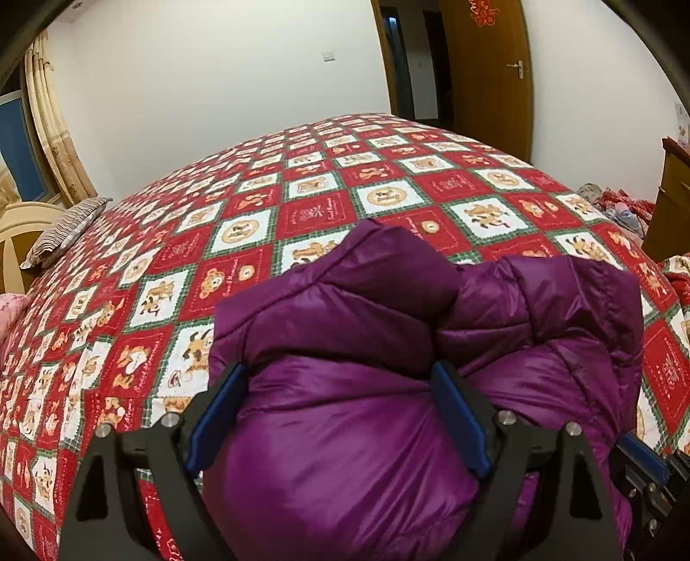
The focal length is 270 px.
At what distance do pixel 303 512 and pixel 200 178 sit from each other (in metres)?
0.791

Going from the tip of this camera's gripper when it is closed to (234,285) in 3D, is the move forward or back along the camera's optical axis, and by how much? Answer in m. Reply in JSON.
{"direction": "forward", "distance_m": 0.113}

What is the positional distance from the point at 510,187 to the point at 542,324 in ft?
0.923

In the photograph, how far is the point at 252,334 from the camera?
11.2cm

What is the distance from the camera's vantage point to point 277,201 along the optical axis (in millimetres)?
361

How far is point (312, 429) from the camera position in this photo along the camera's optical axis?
8.9 centimetres

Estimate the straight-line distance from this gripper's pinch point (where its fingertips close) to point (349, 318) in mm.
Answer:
32

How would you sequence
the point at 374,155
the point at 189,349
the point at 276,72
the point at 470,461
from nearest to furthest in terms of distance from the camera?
the point at 470,461
the point at 189,349
the point at 374,155
the point at 276,72

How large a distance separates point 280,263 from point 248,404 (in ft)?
0.559

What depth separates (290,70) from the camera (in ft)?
4.121

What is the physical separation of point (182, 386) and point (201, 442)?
131 millimetres

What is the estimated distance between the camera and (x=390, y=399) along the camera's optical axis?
104mm

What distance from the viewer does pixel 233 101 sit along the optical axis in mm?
1294

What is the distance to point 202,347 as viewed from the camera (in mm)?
197

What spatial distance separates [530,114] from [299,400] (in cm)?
201.2

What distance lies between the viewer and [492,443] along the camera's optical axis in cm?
6.3

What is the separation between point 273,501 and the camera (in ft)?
0.229

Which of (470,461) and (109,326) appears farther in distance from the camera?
(109,326)

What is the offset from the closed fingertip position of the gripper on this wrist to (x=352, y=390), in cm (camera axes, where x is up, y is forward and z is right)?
(-0.2, -2.8, 0.5)

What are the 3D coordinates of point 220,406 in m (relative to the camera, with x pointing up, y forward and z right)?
(-0.039, 0.085, -0.043)

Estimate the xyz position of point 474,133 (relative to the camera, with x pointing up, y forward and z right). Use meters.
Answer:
(1.375, 1.726, 1.126)

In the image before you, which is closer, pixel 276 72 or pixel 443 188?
pixel 443 188

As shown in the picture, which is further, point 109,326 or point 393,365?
point 109,326

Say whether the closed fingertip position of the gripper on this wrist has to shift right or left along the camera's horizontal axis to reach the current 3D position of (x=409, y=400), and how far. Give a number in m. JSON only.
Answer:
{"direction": "right", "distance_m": 0.030}

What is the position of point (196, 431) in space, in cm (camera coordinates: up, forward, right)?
(-4.3, 6.9, -4.6)

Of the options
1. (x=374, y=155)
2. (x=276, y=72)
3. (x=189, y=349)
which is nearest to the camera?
(x=189, y=349)

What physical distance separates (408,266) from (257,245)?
0.697ft
